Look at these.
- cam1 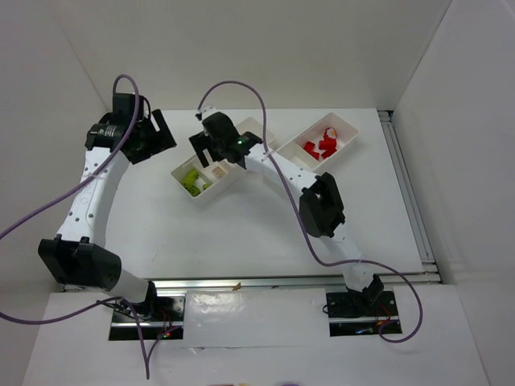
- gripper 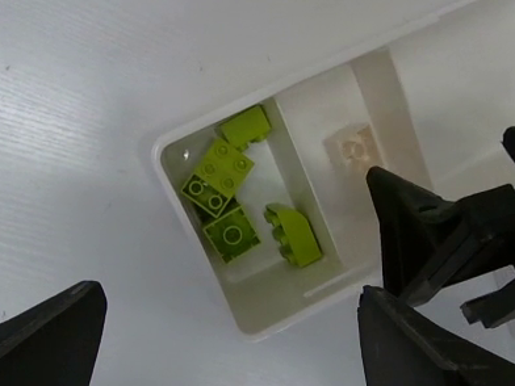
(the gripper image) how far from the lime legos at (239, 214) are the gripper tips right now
8.6 inches.
